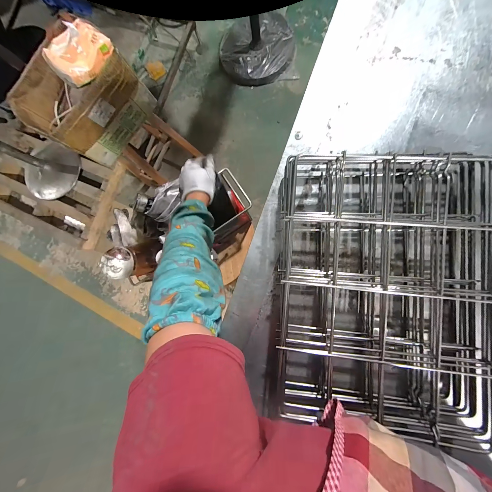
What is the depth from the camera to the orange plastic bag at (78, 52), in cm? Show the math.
Edges: (95, 27), (60, 77)
Real span across the line of sight ~ 14.1 cm
Span in the image = sqrt((95 - 60)**2 + (77 - 27)**2) = 61 px
Focal length ~ 220 px
Depth = focal length * real span / span in the image = 220 * 14.1 / 61 = 50.9 cm
